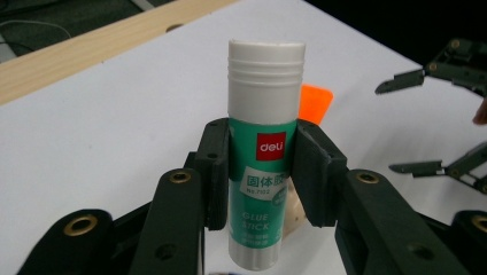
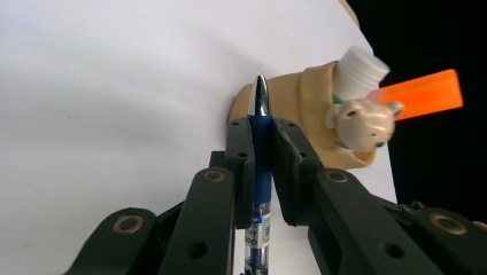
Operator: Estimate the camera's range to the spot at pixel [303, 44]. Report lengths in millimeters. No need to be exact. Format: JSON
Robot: {"answer_mm": 301}
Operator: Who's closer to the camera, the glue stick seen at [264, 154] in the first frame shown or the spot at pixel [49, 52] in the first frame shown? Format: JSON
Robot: {"answer": "glue stick seen at [264, 154] in the first frame shown"}
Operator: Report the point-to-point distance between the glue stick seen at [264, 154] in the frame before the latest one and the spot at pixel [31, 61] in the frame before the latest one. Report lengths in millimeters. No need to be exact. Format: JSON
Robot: {"answer_mm": 404}
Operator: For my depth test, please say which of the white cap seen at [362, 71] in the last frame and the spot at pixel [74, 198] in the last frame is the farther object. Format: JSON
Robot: {"answer": "white cap seen at [362, 71] in the last frame"}
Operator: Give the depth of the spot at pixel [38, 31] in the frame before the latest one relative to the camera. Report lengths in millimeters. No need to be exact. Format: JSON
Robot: {"answer_mm": 1257}
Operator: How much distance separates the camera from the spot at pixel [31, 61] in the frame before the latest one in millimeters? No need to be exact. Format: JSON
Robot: {"answer_mm": 339}
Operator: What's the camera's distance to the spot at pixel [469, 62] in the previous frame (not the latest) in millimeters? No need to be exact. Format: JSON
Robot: {"answer_mm": 203}
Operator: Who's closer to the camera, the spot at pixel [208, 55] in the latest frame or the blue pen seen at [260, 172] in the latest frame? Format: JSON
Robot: {"answer": "blue pen seen at [260, 172] in the latest frame"}
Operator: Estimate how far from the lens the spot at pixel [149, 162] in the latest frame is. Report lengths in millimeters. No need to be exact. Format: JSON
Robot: {"answer_mm": 136}
